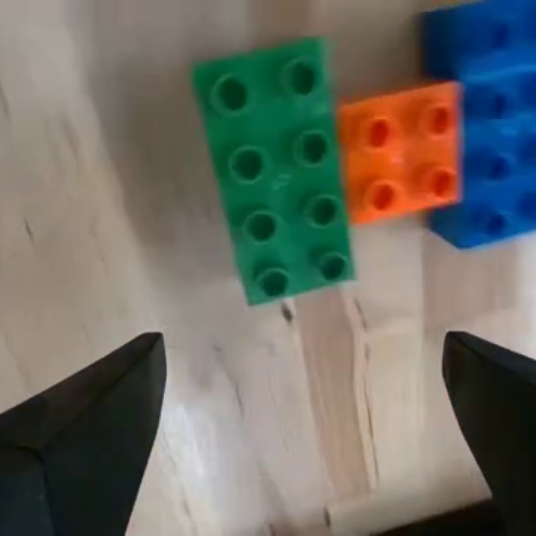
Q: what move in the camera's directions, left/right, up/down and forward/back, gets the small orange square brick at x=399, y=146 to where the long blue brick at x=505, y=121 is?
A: right: 3.0 centimeters, up: 0.8 centimeters, forward: 0.5 centimeters
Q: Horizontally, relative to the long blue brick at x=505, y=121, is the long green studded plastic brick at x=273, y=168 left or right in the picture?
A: left
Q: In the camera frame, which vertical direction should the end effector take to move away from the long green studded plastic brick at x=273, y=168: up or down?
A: down
